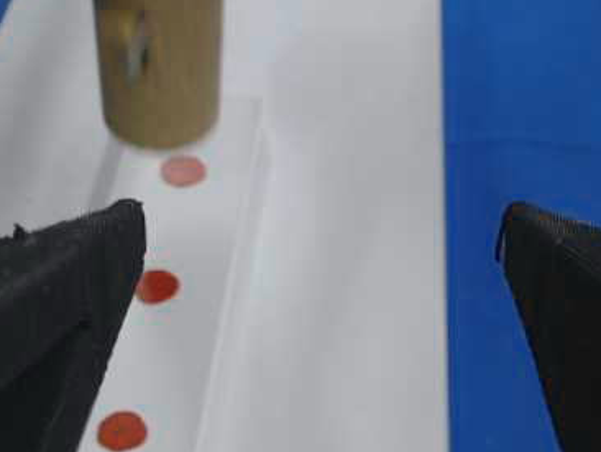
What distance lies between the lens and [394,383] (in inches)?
15.52

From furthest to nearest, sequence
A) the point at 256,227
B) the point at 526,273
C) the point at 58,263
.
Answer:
1. the point at 256,227
2. the point at 526,273
3. the point at 58,263

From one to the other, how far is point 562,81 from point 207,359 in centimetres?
23.6

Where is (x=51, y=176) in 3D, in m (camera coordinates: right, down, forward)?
(-0.111, -0.022, 0.465)

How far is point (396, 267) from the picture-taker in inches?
16.96

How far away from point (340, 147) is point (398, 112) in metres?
0.036

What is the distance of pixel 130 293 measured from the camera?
0.163 meters

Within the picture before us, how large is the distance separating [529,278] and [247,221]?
29.6 centimetres

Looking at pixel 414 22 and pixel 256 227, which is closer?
pixel 256 227

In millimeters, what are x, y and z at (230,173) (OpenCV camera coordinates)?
(-30, -23, 449)

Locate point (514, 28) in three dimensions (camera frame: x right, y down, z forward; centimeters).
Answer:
(11.0, -10.1, 53.4)

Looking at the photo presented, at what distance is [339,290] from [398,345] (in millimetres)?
35

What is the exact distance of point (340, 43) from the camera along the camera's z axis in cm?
52.5

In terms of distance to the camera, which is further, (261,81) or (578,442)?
(261,81)

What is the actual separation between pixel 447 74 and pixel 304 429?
0.686ft

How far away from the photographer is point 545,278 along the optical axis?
0.141 m

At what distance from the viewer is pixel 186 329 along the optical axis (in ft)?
1.290

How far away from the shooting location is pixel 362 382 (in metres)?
0.394

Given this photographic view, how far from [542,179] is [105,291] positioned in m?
0.345

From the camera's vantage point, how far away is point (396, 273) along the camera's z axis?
1.406 ft

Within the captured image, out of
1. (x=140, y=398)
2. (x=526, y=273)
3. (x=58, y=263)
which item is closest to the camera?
(x=58, y=263)

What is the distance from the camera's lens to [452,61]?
20.39 inches

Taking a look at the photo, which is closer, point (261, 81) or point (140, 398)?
point (140, 398)
